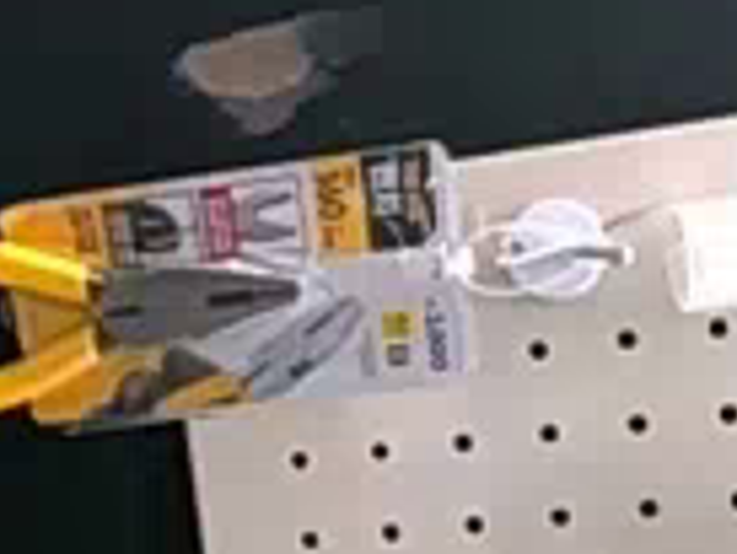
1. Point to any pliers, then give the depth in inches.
(x=153, y=314), 13.1 in
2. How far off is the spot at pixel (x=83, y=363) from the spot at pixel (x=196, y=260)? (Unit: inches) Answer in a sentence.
I'd say 1.8 in.
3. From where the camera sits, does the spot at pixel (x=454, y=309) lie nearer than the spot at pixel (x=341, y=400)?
Yep.
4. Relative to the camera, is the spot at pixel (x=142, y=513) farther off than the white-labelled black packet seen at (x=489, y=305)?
This image doesn't seem to have a white-labelled black packet in it.
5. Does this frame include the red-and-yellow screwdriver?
Nope.
